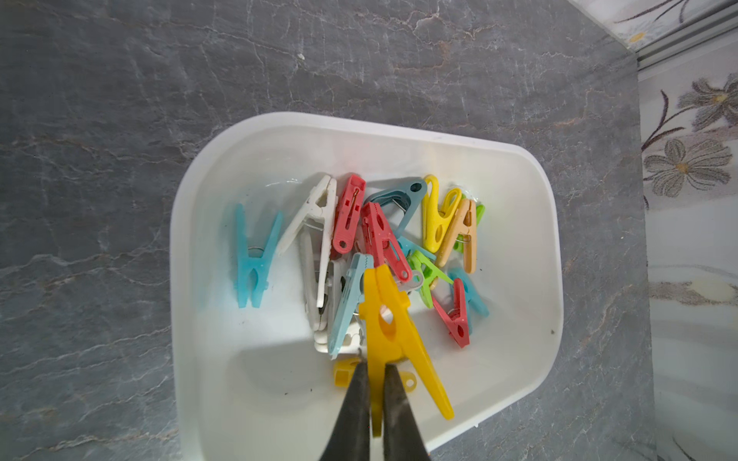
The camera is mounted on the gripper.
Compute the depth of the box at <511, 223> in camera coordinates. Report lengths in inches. 8.8 inches
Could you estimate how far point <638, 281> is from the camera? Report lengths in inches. 16.7 inches
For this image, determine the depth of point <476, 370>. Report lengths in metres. 0.194 metres
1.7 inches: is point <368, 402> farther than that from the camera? Yes
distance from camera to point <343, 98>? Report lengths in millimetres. 195 millimetres
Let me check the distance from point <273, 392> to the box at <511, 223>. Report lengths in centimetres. 21.5 centimetres
